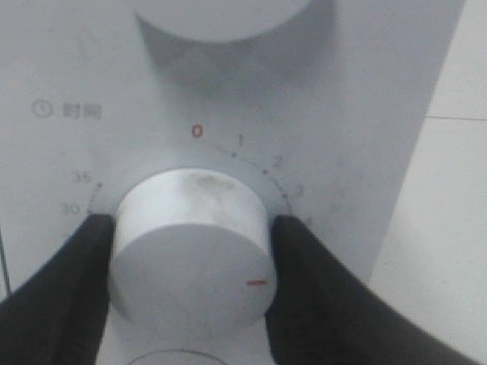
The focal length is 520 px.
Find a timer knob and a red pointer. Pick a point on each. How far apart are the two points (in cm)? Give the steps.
Timer knob: pixel (188, 268), depth: about 10.5 cm
Red pointer: pixel (254, 282), depth: about 10.6 cm
Offset across the image: about 1.4 cm
Depth offset = 10.6 - 10.5 = 0.1 cm
Total distance = sqrt(offset across the image^2 + depth offset^2) = sqrt(1.4^2 + 0.1^2) = 1.4 cm
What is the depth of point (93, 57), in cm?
10.2
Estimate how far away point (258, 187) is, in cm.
11.6
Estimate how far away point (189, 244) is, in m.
0.103
